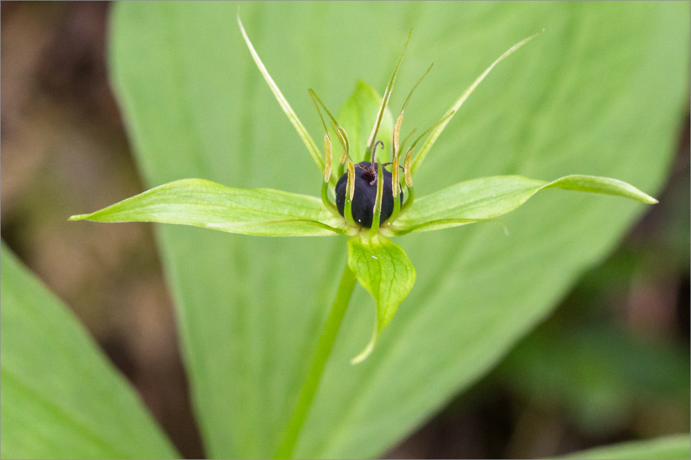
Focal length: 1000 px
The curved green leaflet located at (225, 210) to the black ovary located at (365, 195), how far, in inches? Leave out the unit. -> 0.7
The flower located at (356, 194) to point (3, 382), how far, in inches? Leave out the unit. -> 2.5
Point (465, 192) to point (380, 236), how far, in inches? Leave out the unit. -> 0.5
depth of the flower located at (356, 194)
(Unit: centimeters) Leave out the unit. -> 12.4
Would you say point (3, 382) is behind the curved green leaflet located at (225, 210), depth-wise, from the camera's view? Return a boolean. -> true
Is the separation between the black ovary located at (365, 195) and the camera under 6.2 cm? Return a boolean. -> false
